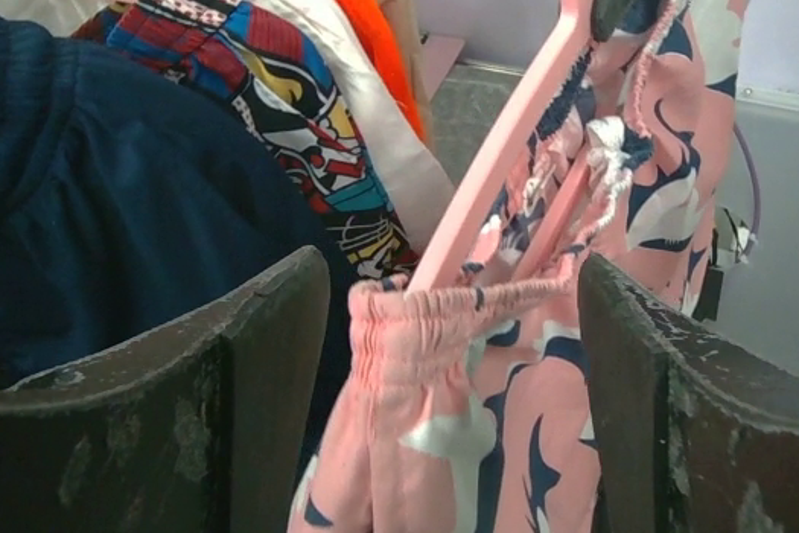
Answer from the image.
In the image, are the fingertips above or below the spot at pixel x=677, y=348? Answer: Above
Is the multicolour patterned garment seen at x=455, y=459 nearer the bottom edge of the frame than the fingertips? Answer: Yes
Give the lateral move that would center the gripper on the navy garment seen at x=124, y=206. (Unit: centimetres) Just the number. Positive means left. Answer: 19.1
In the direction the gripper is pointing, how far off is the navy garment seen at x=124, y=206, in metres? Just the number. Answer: 0.133
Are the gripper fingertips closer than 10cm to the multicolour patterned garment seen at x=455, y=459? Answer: Yes
